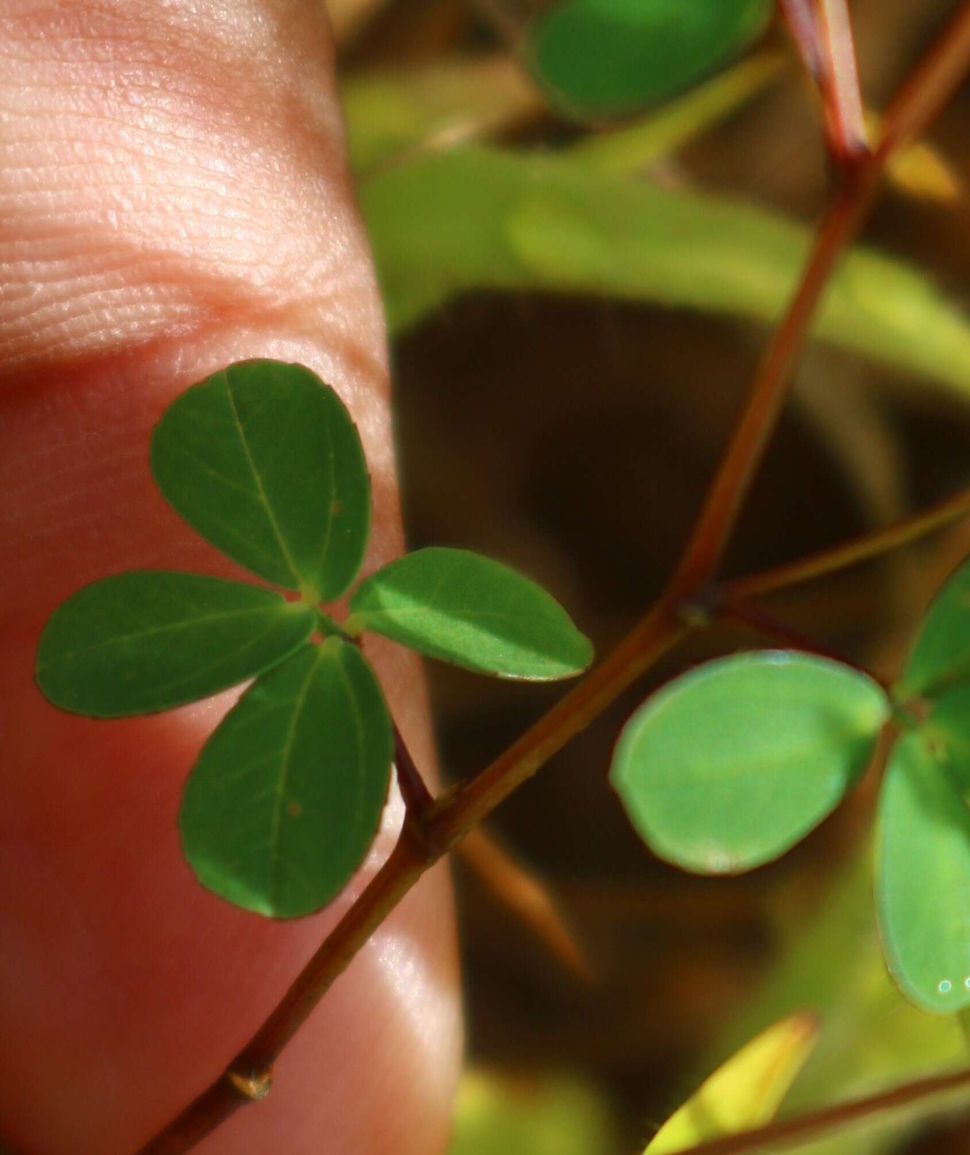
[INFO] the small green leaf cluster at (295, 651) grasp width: 0.6 inches.
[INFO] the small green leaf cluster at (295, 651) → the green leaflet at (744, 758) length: 0.5 inches.
